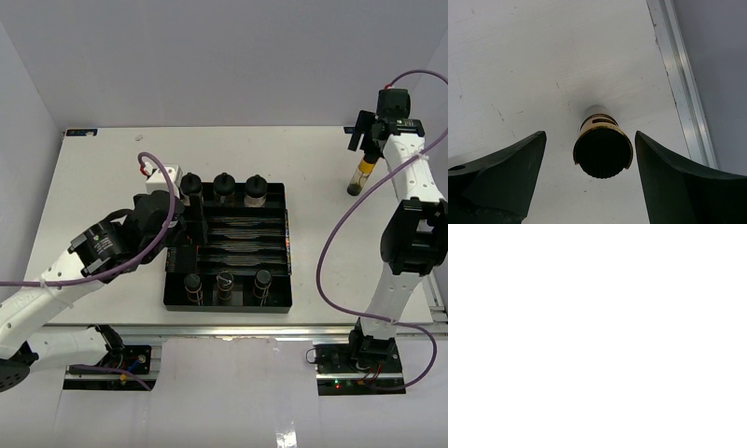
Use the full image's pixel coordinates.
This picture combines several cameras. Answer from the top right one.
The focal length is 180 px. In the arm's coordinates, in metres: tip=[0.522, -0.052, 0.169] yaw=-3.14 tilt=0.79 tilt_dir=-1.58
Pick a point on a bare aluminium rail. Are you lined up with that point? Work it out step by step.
Bare aluminium rail: pixel (686, 93)
Where the gripper would land, going straight down: (590, 135)
Error right in the image ≈ 0.159 m
Error up in the image ≈ 0.038 m
Image right, in the arm's axes = (cos(yaw), sin(yaw)) = (cos(-3.14), sin(-3.14)) = (-1.000, -0.002)
Image up, in the arm's axes = (-sin(yaw), cos(yaw)) = (0.002, -1.000)
Move = error right × image right + error up × image up = 0.159 × (-1.000, -0.002) + 0.038 × (0.002, -1.000) = (-0.159, -0.038) m
Goal = tip + move = (0.522, -0.052) + (-0.159, -0.038) = (0.363, -0.090) m
Length of the move = √((-0.159)² + (-0.038)²) = 0.163 m
Lined up (within 0.02 m)? 0.163 ≥ 0.02, so no
